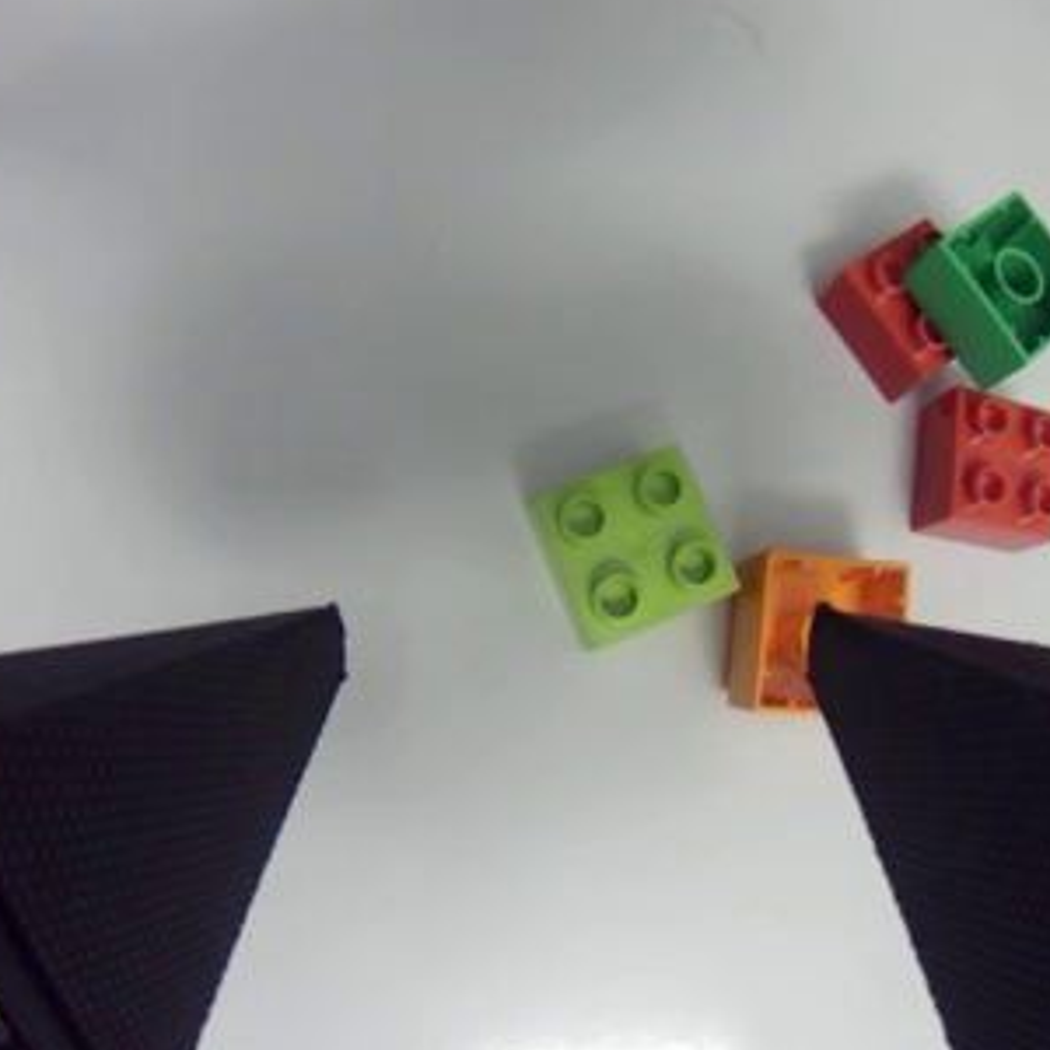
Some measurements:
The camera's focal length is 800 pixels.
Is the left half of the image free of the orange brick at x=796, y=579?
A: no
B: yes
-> B: yes
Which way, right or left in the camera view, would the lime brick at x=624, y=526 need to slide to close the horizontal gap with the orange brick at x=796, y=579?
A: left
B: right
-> B: right
